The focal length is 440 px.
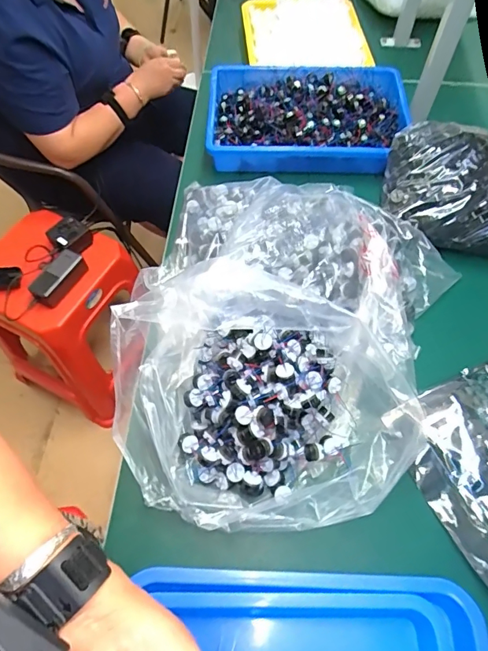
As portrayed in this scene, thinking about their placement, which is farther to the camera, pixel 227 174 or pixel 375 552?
pixel 227 174

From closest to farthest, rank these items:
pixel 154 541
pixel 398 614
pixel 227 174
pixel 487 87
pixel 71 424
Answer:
1. pixel 398 614
2. pixel 154 541
3. pixel 227 174
4. pixel 487 87
5. pixel 71 424

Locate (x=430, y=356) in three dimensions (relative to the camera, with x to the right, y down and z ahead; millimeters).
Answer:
(340, 56, 793)

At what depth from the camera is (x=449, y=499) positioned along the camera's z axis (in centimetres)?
52.3

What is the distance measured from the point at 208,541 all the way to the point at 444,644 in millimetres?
270

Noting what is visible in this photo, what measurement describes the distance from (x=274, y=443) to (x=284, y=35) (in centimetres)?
102.7

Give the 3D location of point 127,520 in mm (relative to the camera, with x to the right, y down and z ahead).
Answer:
(-143, 240, 536)

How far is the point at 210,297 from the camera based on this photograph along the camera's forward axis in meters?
0.481

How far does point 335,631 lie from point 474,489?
0.754ft

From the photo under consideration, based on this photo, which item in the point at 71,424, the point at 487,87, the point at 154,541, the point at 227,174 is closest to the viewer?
the point at 154,541

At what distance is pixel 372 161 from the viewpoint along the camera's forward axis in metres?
0.772

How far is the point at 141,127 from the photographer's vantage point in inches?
50.93

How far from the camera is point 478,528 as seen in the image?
0.503 m

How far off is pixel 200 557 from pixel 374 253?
17.13 inches

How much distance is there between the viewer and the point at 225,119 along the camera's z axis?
0.866 meters

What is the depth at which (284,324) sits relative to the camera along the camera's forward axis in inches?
19.48

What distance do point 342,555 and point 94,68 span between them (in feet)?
3.874

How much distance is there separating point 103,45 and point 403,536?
1.205 meters

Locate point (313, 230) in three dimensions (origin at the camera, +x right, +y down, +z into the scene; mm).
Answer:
(99, -135, 616)

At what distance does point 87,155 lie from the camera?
1.025 meters

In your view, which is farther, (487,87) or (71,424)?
(71,424)

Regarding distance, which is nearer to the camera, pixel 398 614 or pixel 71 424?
pixel 398 614

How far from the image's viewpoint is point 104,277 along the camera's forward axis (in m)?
1.024
